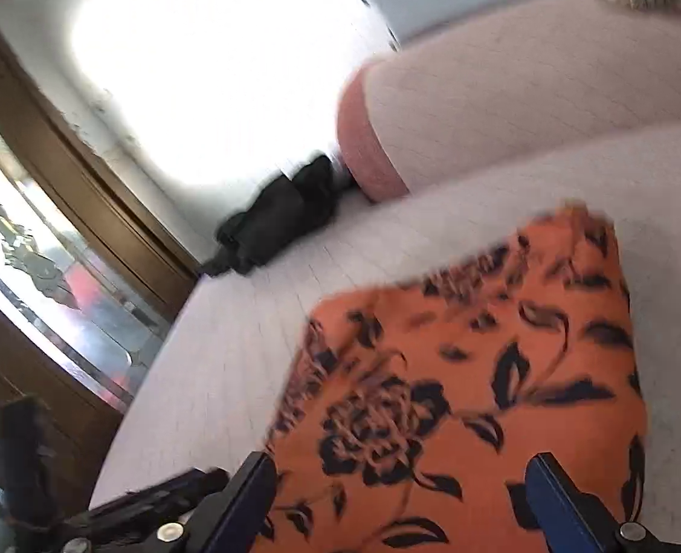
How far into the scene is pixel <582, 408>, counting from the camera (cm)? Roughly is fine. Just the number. 12
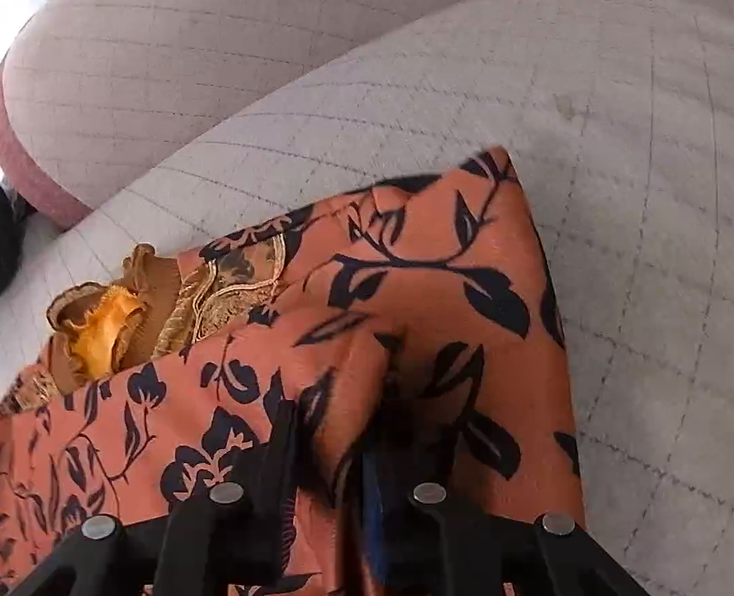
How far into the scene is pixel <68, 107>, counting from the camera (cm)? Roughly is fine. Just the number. 31
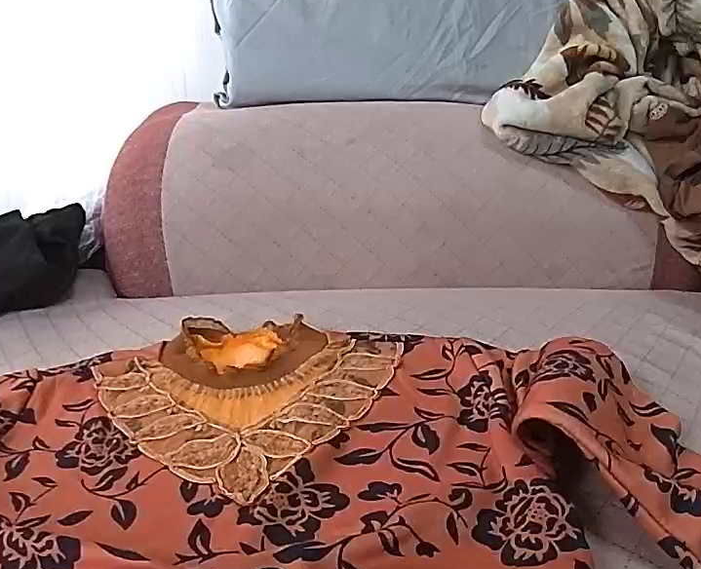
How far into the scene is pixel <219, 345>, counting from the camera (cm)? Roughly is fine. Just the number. 54
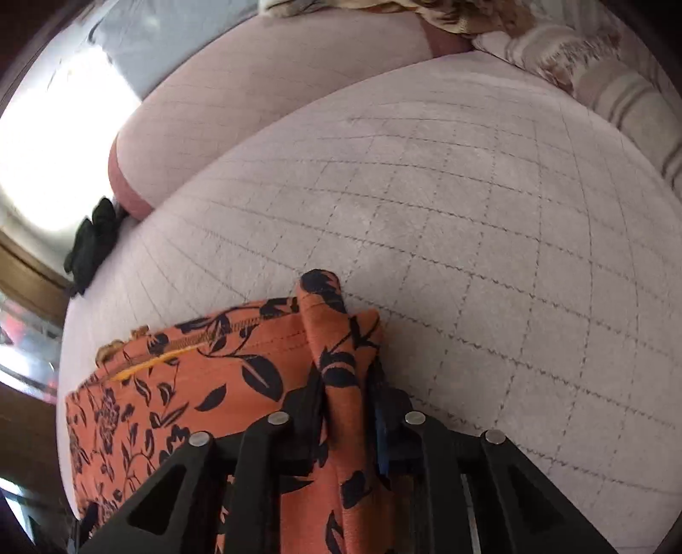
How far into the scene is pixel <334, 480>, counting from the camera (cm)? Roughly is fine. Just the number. 8
